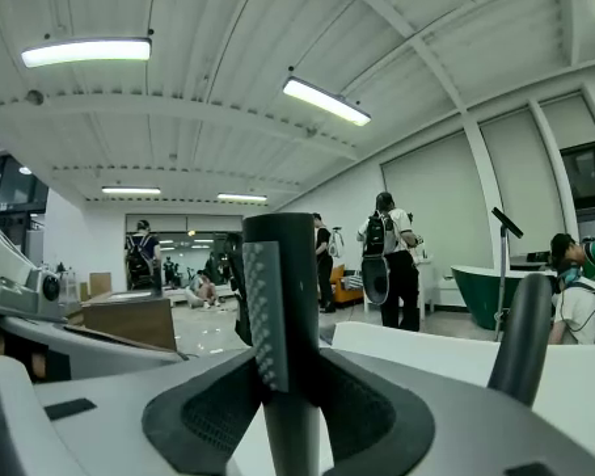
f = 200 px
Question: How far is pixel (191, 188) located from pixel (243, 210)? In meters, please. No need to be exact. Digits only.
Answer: 1.53

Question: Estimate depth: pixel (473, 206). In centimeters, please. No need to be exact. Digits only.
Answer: 224

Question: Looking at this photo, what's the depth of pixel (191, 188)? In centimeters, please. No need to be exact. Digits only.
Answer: 433

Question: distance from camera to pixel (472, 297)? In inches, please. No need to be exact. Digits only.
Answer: 66

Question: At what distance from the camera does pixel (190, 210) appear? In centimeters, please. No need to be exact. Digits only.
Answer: 481

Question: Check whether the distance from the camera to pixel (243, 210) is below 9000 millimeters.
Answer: Yes.

